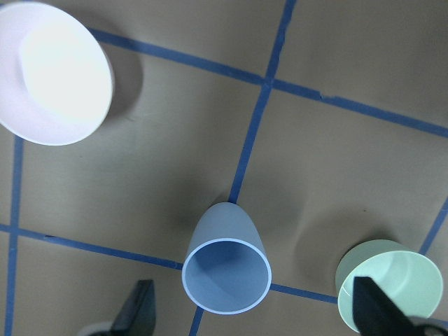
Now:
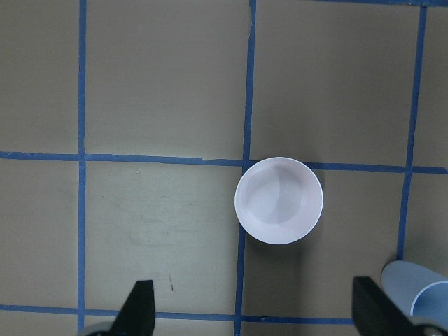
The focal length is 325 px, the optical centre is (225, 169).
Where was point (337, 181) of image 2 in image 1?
[163, 77]
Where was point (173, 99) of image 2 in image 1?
out of view
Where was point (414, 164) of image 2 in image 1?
[276, 77]
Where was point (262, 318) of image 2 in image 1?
[44, 239]
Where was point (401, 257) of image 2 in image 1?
[235, 200]
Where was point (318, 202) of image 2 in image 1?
[107, 96]
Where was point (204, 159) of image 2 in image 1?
out of view
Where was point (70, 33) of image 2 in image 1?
out of view
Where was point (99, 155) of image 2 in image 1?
out of view
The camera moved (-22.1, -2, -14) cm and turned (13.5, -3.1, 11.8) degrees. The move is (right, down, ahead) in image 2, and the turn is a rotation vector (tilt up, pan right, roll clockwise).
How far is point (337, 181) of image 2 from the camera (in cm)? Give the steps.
In image 1: (163, 77)
Lens distortion: small
Without the rotation = (163, 77) rotated by (-13.5, 3.1, -11.8) degrees = (174, 168)
Parallax in x = 174 - 337 = -163 px
Pixels from centre = 174 - 225 = -51 px
Depth = (focal length · move right - pixels from centre · move ahead) / parallax = (325 · (-22.1) - (-51) · (-14)) / (-163) = (-7182.5 - 714) / (-163) = -7896.5 / (-163) = 48.4 cm
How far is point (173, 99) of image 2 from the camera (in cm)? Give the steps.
In image 1: out of view, so can't triangulate
Depth by eye ≈ 47.1 cm
